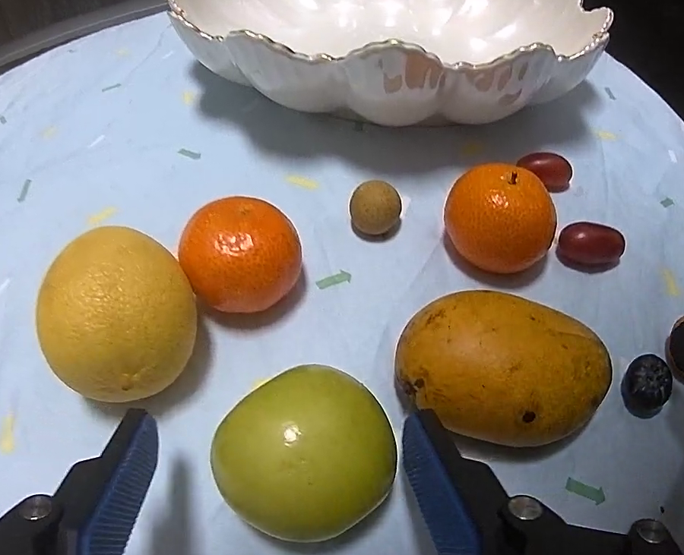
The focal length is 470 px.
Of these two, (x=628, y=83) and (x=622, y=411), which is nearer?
(x=622, y=411)

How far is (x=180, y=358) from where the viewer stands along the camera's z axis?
0.137 m

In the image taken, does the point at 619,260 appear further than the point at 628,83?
No

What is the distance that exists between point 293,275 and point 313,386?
0.204ft

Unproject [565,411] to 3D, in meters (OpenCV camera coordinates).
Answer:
(0.066, 0.038, 0.122)

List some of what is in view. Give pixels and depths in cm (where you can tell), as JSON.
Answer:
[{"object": "mango", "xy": [504, 364], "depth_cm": 12.4}, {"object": "green apple", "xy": [302, 452], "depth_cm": 10.0}, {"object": "empty white bowl", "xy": [386, 30]}]

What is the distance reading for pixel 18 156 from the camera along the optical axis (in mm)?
237

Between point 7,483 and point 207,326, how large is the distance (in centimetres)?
9.7

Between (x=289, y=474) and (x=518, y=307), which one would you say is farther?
(x=518, y=307)

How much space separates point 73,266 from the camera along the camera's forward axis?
0.123 metres

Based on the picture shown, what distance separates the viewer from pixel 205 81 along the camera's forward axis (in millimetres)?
282

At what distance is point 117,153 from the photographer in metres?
0.235

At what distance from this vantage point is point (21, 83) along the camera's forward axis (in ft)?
0.995

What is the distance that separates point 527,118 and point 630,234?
9.8 cm

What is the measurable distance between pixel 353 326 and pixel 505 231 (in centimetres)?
6.7

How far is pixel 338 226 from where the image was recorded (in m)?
0.202

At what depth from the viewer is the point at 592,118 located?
259 millimetres

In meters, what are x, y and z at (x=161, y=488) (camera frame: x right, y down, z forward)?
(-0.056, 0.067, 0.129)
